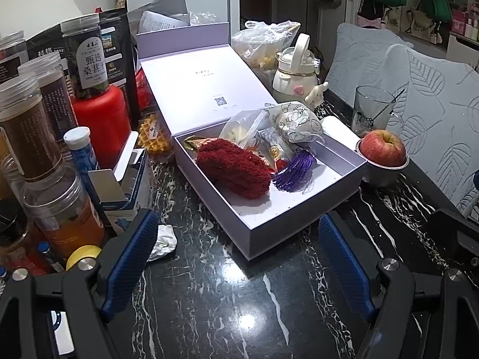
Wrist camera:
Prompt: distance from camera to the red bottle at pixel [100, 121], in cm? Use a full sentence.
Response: Looking through the camera, the red bottle at pixel [100, 121] is about 31.6 cm away.

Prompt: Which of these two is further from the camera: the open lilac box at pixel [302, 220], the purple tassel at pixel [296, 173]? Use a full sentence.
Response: Checking the open lilac box at pixel [302, 220] against the purple tassel at pixel [296, 173], the farther from the camera turns out to be the purple tassel.

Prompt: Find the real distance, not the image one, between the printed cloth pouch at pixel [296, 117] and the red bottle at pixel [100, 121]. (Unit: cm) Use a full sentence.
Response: The distance from the printed cloth pouch at pixel [296, 117] to the red bottle at pixel [100, 121] is 29.1 cm.

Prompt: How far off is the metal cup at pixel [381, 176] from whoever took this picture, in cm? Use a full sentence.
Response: Measured from the camera, the metal cup at pixel [381, 176] is 34.7 cm away.

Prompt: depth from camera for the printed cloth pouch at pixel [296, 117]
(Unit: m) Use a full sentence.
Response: The printed cloth pouch at pixel [296, 117] appears at a camera distance of 0.388 m.

